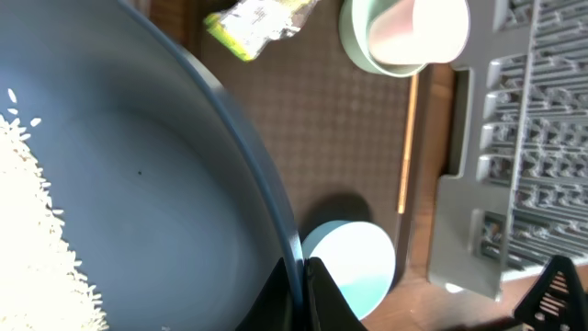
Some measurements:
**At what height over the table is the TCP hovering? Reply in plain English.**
The drop is 22.6 cm.

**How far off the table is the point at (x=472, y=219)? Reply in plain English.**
Its height is 5.4 cm.

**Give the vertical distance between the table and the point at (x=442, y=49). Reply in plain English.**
Its height is 8.5 cm.

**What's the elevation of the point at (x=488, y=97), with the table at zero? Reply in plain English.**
It's 5.4 cm up.

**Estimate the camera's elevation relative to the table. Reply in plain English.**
It's 30.9 cm up.

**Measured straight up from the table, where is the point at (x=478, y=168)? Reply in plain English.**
Its height is 5.5 cm.

